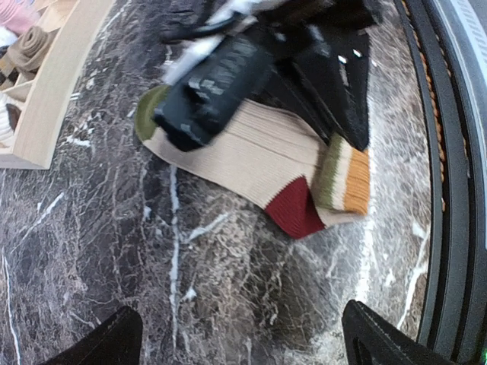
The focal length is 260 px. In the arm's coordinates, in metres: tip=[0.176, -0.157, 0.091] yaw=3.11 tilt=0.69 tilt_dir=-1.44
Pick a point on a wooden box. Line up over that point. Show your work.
Wooden box: at (42, 96)
Where the gripper would land: (258, 292)
Gap right in the image ≈ -0.206 m
Gap up in the image ≈ 0.169 m
Image right, in the arm's axes = (cos(yaw), sin(yaw)) = (cos(3.11), sin(3.11)) = (-1.000, 0.032)
Image up, in the arm's axes = (-sin(yaw), cos(yaw)) = (-0.032, -1.000)
Move = gap right × image right + gap up × image up = -0.206 × (-1.000, 0.032) + 0.169 × (-0.032, -1.000) = (0.201, -0.176) m
Goal = tip + move = (0.176, -0.157) + (0.201, -0.176) = (0.377, -0.333) m
Distance to move = √(0.201² + (-0.176)²) = 0.267 m
Lined up before the move (within 0.02 m)? 0.267 ≥ 0.02, so no
